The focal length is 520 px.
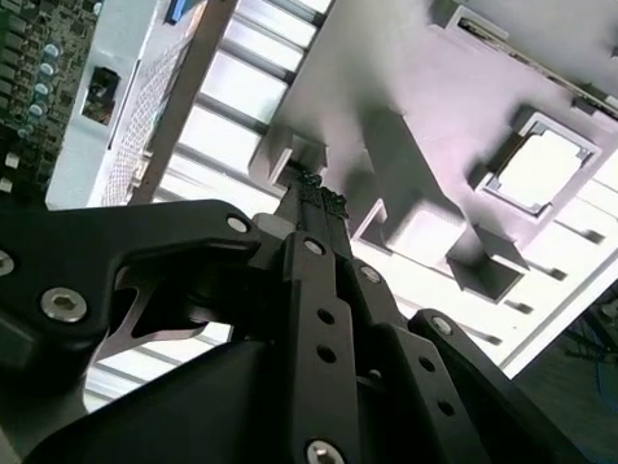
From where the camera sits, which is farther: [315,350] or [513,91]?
[513,91]

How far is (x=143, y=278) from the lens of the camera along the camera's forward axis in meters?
0.09

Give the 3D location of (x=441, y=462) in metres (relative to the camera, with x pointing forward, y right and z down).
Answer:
(0.072, 0.018, 0.032)

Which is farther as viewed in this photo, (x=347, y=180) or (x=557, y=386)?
(x=557, y=386)

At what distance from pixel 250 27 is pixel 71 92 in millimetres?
121

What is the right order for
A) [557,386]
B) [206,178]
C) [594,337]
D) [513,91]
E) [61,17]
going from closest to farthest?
1. [61,17]
2. [513,91]
3. [206,178]
4. [594,337]
5. [557,386]

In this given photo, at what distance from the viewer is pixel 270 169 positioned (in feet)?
1.11

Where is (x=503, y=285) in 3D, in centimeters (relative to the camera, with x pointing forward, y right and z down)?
(38.4, 14.1, 3.9)

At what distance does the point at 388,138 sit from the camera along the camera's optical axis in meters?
0.33

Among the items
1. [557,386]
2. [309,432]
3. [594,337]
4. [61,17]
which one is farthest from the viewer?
[557,386]

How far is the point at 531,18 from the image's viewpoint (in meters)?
0.32

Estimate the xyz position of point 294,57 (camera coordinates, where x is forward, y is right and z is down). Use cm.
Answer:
(33.5, -1.0, -11.2)

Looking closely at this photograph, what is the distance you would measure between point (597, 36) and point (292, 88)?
0.19 meters

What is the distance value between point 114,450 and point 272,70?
310mm

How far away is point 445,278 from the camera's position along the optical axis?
42.9 cm

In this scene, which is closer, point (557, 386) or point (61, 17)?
point (61, 17)

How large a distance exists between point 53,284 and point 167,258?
26 mm

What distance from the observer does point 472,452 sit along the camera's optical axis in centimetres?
7.7

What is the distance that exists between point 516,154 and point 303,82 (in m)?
0.15

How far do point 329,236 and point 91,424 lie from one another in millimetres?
88

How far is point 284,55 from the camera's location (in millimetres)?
334

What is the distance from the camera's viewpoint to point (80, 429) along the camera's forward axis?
5.9 centimetres

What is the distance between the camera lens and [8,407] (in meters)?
0.07
